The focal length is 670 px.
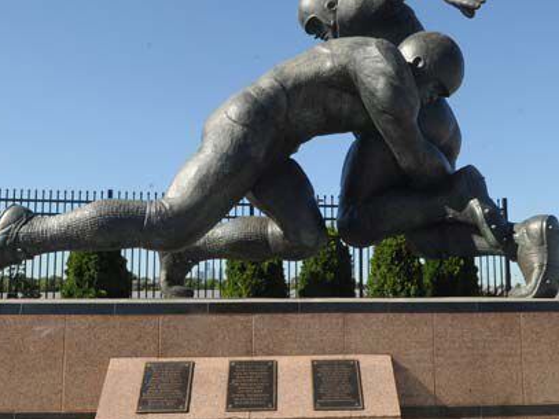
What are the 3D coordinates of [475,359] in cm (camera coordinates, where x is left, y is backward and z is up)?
(-128, -432, -97)

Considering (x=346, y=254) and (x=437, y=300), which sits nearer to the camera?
(x=437, y=300)

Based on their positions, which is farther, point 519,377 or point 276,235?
point 276,235

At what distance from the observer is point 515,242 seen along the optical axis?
16.1 feet

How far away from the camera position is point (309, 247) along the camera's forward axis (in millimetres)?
5141

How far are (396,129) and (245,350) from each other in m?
1.90

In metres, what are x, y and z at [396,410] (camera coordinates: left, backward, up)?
(-0.67, -3.84, -1.15)

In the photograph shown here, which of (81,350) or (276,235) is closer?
(81,350)

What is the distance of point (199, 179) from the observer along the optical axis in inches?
181

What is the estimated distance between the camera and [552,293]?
4.72 meters

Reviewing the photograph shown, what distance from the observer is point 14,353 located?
14.0 ft

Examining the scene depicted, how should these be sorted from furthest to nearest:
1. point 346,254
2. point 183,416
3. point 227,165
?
point 346,254
point 227,165
point 183,416

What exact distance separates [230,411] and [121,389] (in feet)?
2.22

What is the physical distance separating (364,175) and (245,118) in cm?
111

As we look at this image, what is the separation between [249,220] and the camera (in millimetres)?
5503

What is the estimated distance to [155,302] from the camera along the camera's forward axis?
4.37 metres

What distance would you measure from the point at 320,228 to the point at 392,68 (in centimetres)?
131

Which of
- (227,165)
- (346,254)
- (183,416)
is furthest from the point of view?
(346,254)

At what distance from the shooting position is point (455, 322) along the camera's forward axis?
4.35 m

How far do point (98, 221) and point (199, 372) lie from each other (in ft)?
4.12

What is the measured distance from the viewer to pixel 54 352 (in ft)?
14.0

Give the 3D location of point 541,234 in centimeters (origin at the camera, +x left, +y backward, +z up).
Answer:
(-188, -473, -18)

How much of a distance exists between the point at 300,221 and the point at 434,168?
1.11 meters
